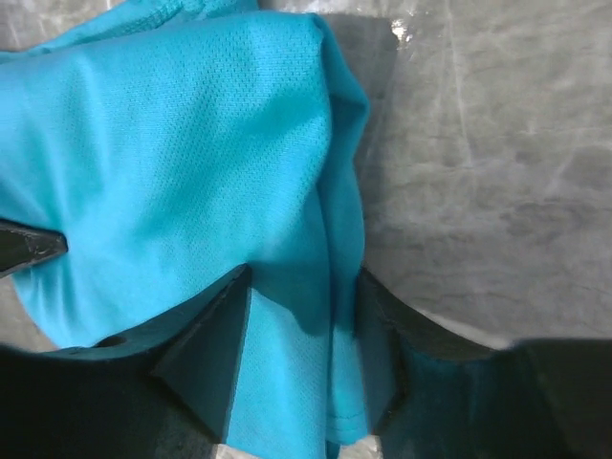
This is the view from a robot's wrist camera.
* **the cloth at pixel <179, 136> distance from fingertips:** 68 mm.
